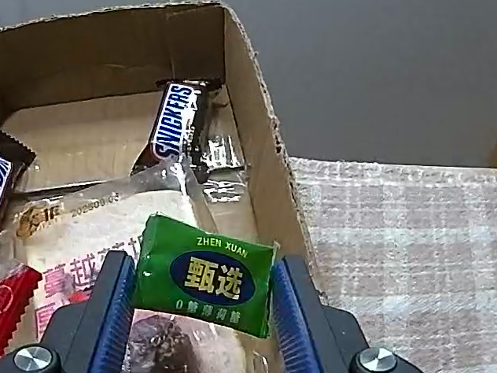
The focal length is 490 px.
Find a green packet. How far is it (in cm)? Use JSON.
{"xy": [202, 274], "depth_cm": 11.5}
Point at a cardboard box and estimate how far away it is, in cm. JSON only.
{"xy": [71, 86], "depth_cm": 29.9}
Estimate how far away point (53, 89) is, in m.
0.299
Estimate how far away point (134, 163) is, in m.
0.261
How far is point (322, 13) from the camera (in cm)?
59.7
